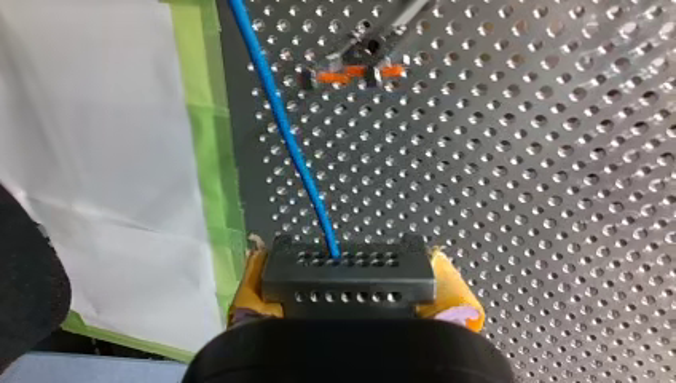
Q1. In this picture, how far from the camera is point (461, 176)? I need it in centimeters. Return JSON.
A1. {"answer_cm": 36.4}

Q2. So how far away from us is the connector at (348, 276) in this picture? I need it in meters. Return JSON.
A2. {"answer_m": 0.113}

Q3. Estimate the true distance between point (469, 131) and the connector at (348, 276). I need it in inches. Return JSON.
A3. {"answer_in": 10.1}

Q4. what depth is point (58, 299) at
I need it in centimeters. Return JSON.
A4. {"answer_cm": 65.9}

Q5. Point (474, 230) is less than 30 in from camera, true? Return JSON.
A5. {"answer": true}

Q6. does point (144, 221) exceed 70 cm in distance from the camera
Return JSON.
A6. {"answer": false}

